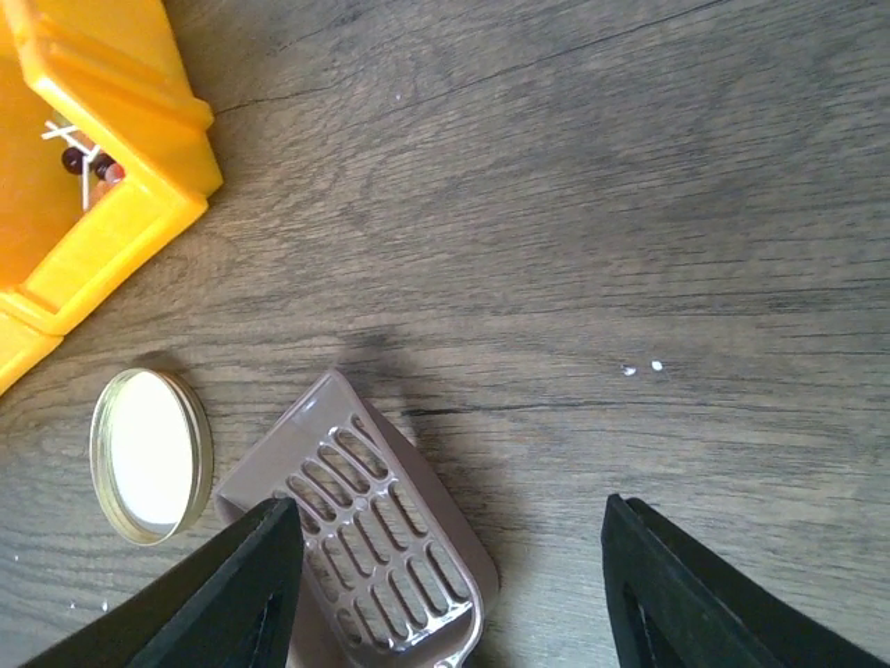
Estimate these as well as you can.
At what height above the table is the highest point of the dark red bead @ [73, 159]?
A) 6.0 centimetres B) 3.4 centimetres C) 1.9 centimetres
C

